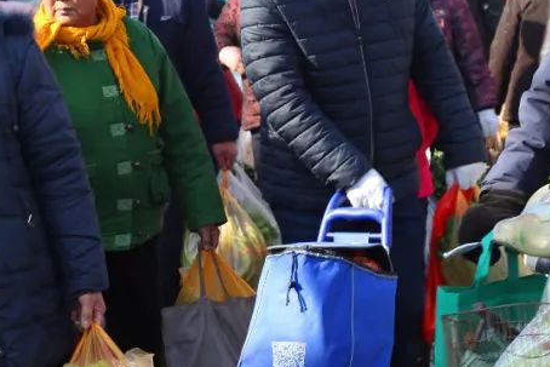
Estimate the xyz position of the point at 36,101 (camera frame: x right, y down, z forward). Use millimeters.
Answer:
(-612, -212, 4169)

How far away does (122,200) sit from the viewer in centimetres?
538

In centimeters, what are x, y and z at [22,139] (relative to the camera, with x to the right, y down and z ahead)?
(-65, -11, 418)

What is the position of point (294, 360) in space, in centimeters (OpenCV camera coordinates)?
(6, 53, 488)

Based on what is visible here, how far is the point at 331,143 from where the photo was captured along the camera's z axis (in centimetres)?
537

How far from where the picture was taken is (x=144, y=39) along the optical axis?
5492 mm

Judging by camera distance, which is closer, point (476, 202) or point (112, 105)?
point (476, 202)

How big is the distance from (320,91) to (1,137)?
171 cm

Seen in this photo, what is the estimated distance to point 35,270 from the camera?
414 cm

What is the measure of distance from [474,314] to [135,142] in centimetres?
196

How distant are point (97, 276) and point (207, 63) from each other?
2386mm

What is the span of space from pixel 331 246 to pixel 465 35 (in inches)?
130

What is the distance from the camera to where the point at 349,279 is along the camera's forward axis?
4886 millimetres

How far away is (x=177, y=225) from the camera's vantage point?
6589 millimetres

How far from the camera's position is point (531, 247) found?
12.5 ft

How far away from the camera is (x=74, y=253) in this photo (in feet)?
13.7

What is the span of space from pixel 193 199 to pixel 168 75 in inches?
16.9

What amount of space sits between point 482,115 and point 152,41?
6.81 ft

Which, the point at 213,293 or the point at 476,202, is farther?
the point at 213,293

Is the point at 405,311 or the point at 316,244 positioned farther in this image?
the point at 405,311

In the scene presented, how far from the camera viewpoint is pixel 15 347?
4095 millimetres
